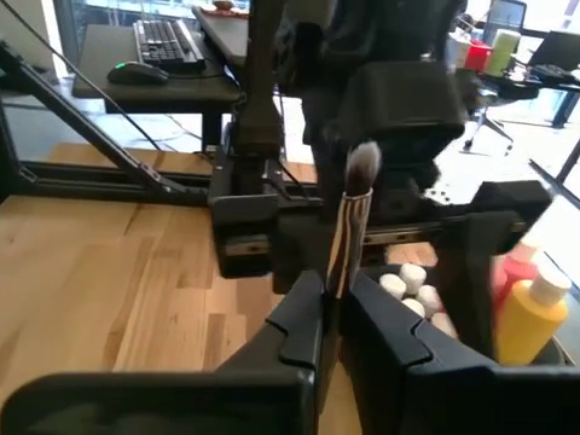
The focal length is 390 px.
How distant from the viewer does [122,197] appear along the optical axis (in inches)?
24.63

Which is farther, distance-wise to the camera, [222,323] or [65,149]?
[65,149]

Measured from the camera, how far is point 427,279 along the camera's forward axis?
1.386 feet

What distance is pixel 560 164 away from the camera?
3.17m

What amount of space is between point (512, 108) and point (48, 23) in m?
4.11

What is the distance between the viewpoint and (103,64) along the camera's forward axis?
3.032 ft

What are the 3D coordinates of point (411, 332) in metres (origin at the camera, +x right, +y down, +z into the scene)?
(0.022, 0.020, 0.069)

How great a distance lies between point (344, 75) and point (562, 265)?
2427 mm

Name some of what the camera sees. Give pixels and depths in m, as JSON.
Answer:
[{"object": "thin paintbrush", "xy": [346, 224], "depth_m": 0.089}]

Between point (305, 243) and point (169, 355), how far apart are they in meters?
0.30

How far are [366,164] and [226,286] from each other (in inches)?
17.57

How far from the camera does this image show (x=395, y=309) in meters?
0.08

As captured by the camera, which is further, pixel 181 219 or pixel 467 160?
pixel 467 160

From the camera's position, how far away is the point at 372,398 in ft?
0.24

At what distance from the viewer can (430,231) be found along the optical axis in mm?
213

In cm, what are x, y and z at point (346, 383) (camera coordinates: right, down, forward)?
(6.0, 17.8, 41.7)

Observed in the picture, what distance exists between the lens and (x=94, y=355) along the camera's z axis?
0.41 m
